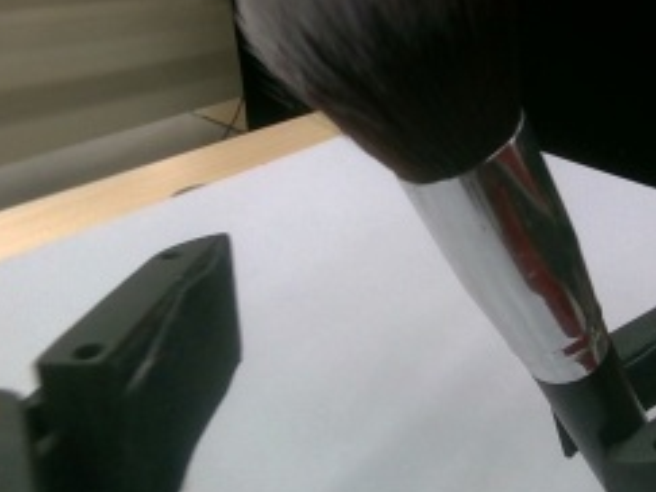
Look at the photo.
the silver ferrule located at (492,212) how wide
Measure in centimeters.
1.9 centimetres
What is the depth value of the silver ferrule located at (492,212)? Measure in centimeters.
8.7 centimetres
